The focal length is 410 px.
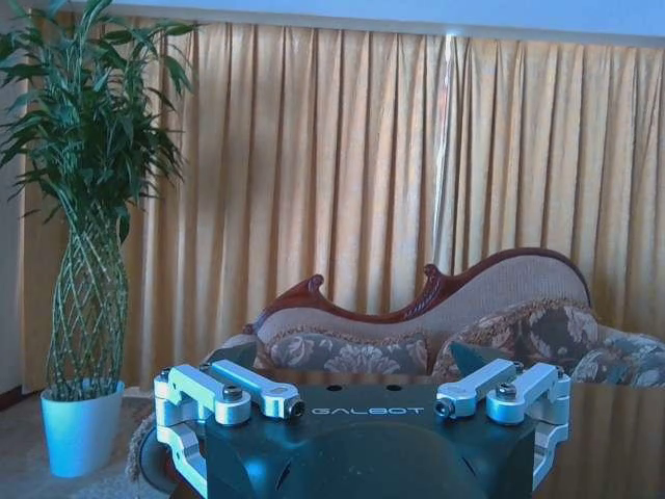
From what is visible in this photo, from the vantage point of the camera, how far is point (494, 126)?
101.27 inches

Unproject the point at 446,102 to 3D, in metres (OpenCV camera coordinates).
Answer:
(0.696, -0.944, 2.524)

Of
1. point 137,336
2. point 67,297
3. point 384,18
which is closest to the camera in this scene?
point 67,297

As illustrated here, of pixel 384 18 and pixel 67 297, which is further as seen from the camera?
pixel 384 18

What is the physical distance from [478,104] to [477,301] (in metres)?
1.326

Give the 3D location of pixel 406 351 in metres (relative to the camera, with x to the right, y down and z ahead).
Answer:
(0.317, 0.421, 1.778)

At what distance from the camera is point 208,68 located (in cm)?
248.4

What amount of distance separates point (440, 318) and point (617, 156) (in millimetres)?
1714

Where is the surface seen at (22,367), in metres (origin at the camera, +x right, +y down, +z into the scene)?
(-1.912, 0.691, 2.497)

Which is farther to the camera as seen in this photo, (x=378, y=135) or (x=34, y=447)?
(x=378, y=135)

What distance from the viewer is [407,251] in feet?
8.312

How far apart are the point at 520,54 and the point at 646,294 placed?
1.743 m

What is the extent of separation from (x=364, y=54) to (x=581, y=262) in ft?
6.235

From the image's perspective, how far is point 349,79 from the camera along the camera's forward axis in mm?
2510

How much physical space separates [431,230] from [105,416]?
1.994m

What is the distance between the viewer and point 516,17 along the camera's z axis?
2.138 meters

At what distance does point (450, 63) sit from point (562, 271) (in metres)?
1.426

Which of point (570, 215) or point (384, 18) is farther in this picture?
point (570, 215)

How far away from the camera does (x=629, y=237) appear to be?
2600mm

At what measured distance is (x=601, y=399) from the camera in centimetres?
75.0

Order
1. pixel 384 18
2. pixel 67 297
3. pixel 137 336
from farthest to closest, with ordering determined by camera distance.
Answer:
1. pixel 137 336
2. pixel 384 18
3. pixel 67 297

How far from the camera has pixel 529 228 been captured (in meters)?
2.607

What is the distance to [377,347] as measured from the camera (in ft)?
5.864
